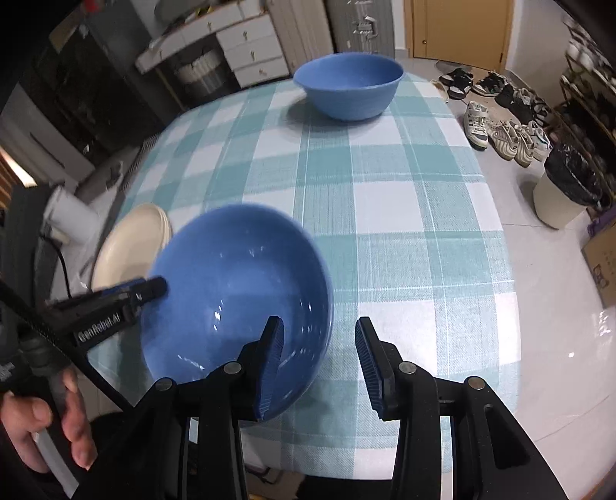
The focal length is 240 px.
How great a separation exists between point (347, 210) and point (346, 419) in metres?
0.225

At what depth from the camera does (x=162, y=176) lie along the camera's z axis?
0.386 metres

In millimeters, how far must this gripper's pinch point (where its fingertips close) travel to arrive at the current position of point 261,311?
109

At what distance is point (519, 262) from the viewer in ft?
2.035

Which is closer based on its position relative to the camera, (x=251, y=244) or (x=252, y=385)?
(x=252, y=385)

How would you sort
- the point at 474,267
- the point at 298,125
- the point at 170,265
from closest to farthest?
the point at 170,265, the point at 474,267, the point at 298,125

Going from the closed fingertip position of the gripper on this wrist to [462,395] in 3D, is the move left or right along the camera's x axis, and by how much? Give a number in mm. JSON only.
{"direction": "right", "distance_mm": 51}

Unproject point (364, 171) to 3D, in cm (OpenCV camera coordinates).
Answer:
(5.9, -12.3, 28.6)

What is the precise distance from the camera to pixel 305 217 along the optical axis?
0.276 m

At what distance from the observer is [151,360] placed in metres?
0.150

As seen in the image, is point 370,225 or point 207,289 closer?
point 207,289

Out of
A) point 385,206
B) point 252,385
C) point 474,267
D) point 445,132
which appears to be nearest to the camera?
point 252,385

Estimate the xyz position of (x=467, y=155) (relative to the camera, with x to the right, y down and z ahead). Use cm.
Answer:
(22.0, -16.4, 27.0)

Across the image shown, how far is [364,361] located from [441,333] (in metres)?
0.147

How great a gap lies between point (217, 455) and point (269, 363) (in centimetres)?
4.8

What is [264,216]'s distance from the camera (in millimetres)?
181

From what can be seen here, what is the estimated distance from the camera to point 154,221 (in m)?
0.309

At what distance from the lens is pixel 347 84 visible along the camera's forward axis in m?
0.329

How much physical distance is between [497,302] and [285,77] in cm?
165.8

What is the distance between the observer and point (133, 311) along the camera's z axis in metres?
0.114

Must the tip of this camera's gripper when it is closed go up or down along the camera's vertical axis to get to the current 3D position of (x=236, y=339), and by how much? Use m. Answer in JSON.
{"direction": "down", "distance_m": 0.036}

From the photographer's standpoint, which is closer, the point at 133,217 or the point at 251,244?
the point at 251,244

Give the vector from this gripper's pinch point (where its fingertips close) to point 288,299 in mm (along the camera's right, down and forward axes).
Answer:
(-29, -7, 86)

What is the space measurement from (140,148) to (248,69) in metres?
1.194

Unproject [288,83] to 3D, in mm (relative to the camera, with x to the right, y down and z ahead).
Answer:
(-70, -426, 424)

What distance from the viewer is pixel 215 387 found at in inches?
2.58
